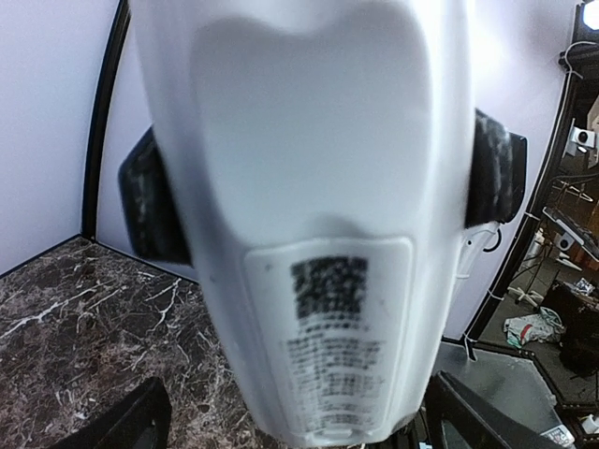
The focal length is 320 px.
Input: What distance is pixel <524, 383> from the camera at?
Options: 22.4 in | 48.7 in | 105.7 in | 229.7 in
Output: 22.4 in
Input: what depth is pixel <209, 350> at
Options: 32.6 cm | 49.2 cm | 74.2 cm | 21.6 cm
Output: 49.2 cm
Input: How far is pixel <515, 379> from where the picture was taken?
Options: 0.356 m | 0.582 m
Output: 0.582 m
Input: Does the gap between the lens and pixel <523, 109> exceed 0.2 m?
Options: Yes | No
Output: Yes
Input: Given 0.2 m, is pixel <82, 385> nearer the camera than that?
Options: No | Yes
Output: No
